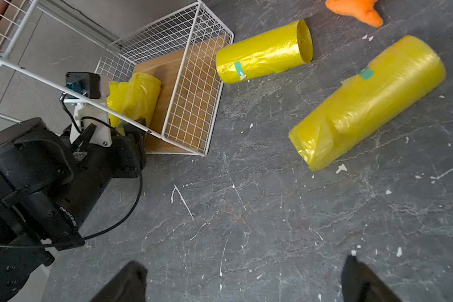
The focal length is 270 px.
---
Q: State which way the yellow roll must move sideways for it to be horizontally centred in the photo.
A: left
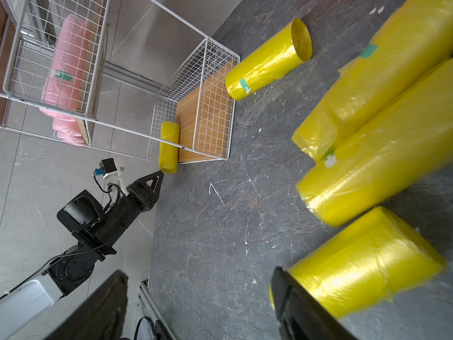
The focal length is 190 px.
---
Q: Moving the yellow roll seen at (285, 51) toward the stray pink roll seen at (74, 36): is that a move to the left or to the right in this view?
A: left
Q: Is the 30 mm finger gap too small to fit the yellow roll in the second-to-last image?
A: yes
